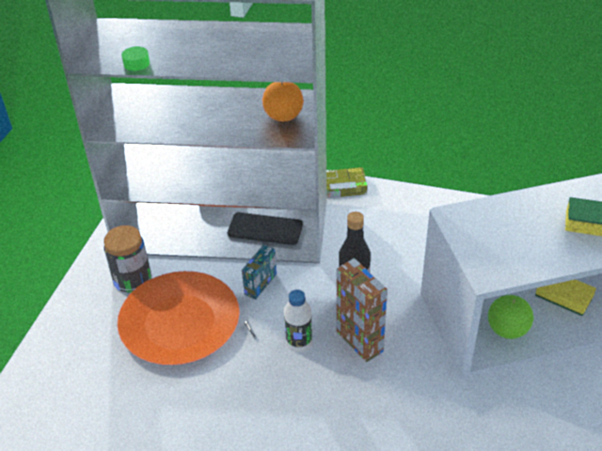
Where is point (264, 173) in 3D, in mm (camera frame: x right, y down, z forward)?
(-73, -106, 1668)

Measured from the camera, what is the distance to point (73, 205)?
303.8 cm

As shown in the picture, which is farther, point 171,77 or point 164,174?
point 164,174

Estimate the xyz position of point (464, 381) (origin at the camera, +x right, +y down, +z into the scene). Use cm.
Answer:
(29.1, 27.8, 147.1)

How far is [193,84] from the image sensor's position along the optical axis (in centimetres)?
359.1

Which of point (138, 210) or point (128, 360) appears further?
point (138, 210)

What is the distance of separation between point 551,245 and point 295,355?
0.497 metres

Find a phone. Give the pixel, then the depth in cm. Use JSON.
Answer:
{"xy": [265, 228], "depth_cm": 175.1}

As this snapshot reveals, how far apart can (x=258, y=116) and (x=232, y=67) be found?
16.1 centimetres

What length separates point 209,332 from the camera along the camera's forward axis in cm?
156.4

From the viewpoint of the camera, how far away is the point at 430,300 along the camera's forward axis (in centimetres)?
156.8

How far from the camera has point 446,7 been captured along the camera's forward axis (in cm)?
400.3

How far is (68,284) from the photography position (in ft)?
5.479

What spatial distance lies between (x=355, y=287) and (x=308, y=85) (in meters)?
2.260

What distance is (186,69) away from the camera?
1.420m

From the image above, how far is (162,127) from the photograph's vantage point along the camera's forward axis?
154.6cm

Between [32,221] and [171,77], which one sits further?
[32,221]

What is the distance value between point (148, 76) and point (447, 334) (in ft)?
2.313
